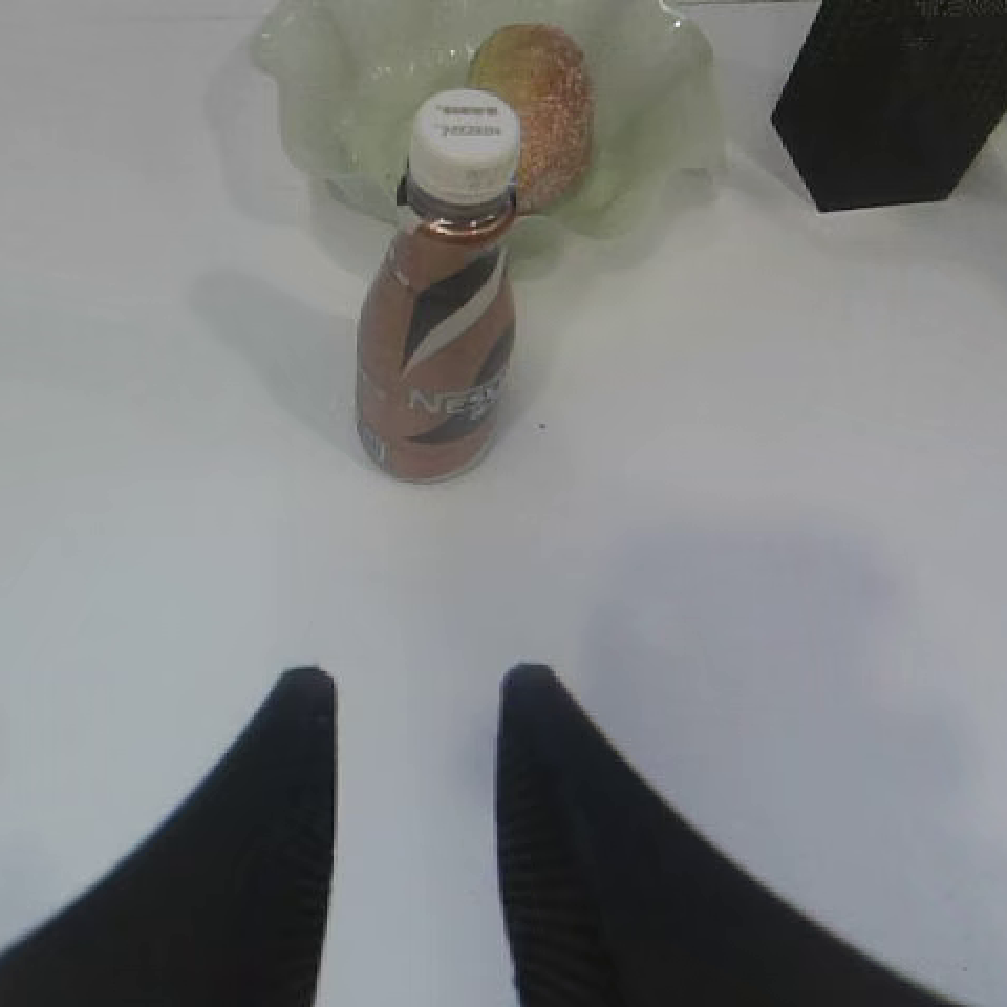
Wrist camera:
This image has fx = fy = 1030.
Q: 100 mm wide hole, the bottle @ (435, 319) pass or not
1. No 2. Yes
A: 2.
